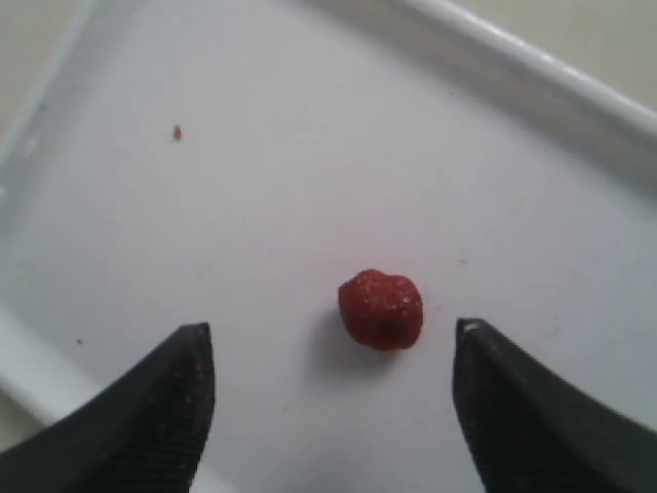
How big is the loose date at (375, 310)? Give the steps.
Physical size ~ 2.5 cm
Edges: (339, 310), (422, 310)
Size in the image = 422 - 339 = 83 px
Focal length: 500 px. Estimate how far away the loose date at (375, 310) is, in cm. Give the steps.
Distance = focal length * physical size / size in the image = 500 * 2.5 / 83 = 15.1 cm
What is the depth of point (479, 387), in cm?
10.1
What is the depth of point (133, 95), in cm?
18.3
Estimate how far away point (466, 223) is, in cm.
16.1
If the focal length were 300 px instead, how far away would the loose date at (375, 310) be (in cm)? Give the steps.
Distance = focal length * physical size / size in the image = 300 * 2.5 / 83 = 9.0 cm
